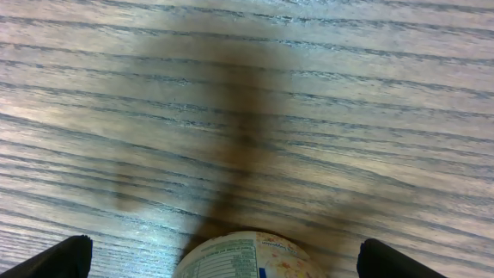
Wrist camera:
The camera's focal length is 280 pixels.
How far back from the lens is the small printed tub @ x=249, y=271 (inches)? Round it.
3 inches
